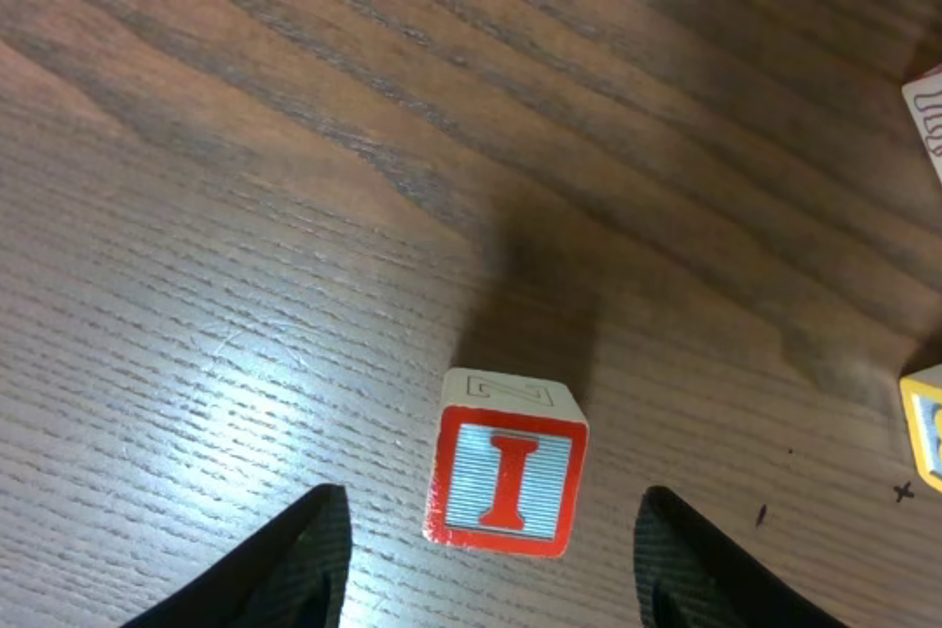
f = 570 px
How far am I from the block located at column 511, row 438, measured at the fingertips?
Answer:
20 mm
